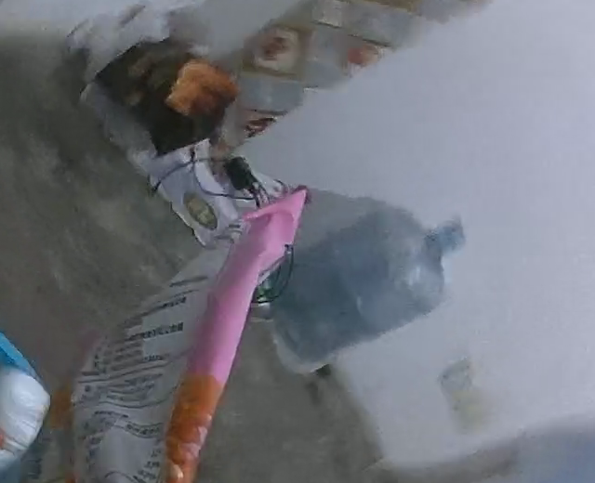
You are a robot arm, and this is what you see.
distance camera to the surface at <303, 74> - 1.19 meters
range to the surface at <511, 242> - 1.29 meters
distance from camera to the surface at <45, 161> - 0.91 meters
